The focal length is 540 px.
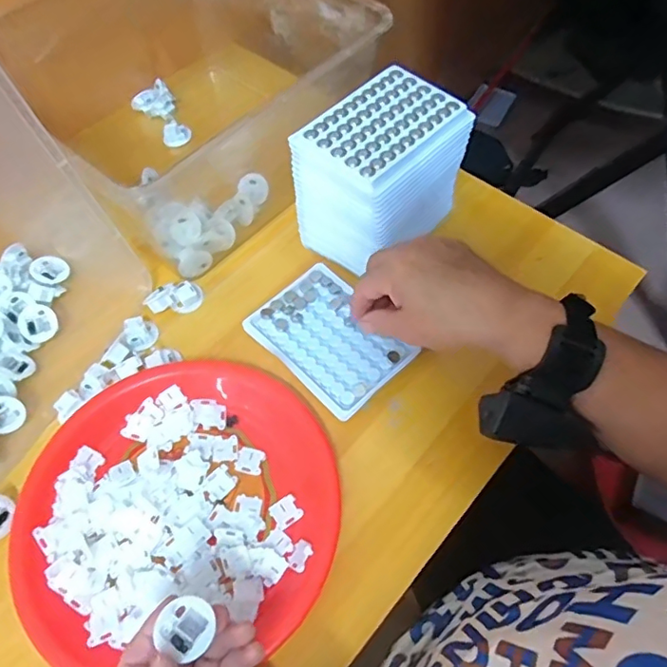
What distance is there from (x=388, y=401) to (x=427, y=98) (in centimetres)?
25.5

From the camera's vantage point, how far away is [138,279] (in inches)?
20.15

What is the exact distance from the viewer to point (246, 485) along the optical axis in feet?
1.37

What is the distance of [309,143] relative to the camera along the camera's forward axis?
42.8 cm

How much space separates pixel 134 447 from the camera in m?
0.44

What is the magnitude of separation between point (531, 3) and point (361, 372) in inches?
43.11

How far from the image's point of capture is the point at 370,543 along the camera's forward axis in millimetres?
394

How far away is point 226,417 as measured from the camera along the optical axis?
447mm

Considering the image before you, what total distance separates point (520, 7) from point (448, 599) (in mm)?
1226

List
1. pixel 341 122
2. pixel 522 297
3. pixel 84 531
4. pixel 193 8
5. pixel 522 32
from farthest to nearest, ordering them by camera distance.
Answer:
pixel 522 32, pixel 193 8, pixel 341 122, pixel 84 531, pixel 522 297

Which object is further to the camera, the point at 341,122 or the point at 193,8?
the point at 193,8

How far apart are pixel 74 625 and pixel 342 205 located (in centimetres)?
36.4

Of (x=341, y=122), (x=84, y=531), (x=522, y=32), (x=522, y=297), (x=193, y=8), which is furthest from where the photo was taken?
(x=522, y=32)

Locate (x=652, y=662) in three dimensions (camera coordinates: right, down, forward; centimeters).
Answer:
(11.8, 12.2, 19.9)

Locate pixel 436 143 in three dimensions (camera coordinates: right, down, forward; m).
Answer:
(0.084, -0.155, 0.440)

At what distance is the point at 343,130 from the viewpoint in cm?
43.3

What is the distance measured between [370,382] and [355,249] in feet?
0.40

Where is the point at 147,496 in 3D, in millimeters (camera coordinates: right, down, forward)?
(-138, 121, 400)

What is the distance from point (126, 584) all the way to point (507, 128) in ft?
4.13

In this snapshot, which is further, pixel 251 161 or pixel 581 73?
pixel 581 73

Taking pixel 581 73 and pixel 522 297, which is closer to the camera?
pixel 522 297

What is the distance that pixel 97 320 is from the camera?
0.50 metres

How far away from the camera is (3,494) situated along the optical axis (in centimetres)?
41.6
